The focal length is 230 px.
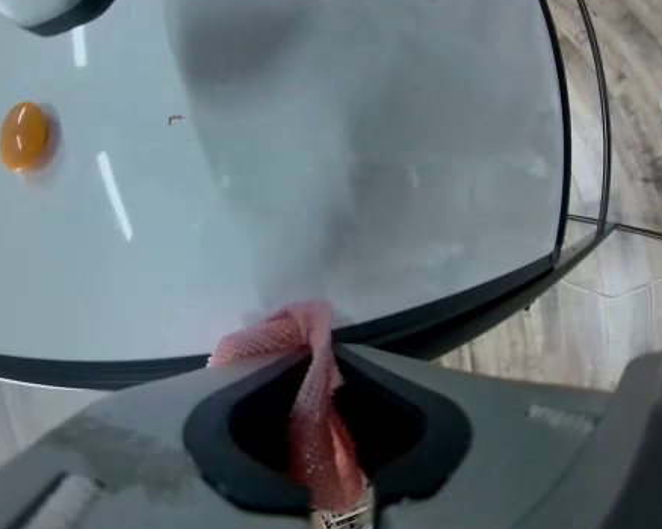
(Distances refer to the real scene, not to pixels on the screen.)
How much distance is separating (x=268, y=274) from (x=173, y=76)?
0.103m

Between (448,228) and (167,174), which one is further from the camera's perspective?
(448,228)

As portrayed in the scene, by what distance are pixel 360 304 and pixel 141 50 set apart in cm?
17.0

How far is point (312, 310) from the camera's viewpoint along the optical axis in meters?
0.119

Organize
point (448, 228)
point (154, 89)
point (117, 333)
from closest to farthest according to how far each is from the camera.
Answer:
point (154, 89)
point (117, 333)
point (448, 228)

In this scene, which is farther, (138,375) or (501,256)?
(501,256)

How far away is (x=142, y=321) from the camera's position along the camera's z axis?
0.303 feet

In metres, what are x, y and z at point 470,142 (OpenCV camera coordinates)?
(0.096, -0.078, 0.127)

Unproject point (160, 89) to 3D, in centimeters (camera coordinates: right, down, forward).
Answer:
(-7.3, -7.3, 6.4)

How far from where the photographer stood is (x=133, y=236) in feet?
0.259

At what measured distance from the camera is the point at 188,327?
10.2 cm

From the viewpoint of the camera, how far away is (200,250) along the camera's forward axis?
93 mm

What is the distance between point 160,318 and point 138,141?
8.4cm

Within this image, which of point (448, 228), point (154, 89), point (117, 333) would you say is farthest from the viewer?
point (448, 228)

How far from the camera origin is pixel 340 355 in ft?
0.332

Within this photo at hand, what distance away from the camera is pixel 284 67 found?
0.085 meters

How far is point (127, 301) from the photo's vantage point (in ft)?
0.284

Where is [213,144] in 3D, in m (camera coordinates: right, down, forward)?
(-0.050, -0.051, 0.081)

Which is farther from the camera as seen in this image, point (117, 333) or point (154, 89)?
point (117, 333)

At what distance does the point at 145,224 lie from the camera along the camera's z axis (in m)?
0.079

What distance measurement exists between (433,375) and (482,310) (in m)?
0.122

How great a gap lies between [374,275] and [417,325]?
50mm

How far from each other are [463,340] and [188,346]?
179mm
